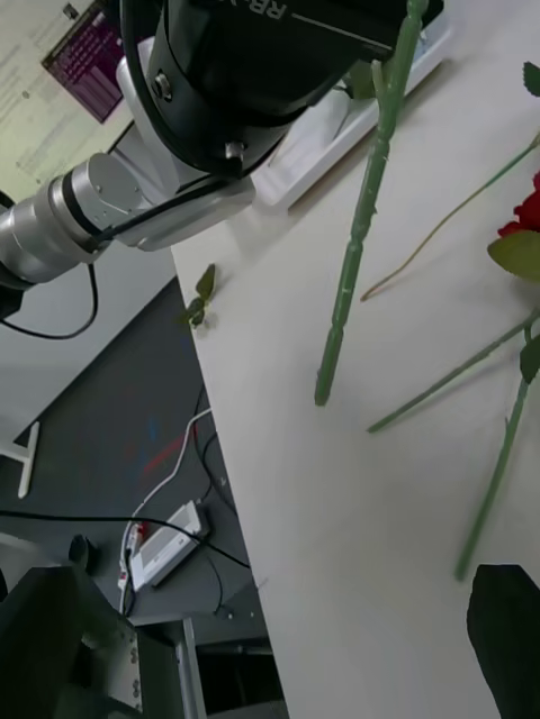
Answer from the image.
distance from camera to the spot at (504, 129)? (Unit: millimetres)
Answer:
473 millimetres
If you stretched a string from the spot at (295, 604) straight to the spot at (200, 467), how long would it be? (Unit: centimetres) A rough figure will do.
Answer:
142 centimetres
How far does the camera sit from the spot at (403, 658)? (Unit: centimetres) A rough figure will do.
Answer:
29 centimetres
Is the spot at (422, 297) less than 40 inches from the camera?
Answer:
yes
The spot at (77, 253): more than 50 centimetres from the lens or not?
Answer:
no
